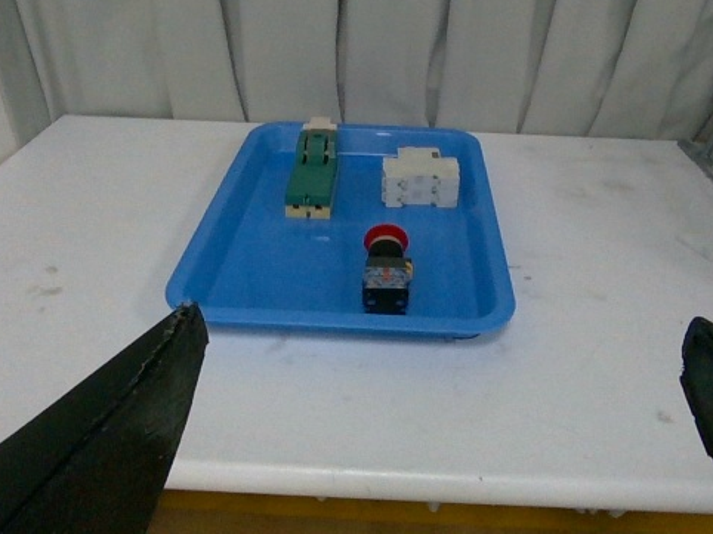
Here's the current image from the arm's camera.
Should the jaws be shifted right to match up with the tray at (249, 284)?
no
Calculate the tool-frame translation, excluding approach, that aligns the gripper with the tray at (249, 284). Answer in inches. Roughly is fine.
5 inches left; 10 inches down
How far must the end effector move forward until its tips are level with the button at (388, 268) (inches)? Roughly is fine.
12 inches
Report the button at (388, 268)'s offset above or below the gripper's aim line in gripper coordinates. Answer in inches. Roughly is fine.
9 inches down
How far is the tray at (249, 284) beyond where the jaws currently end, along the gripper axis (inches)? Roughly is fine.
13 inches
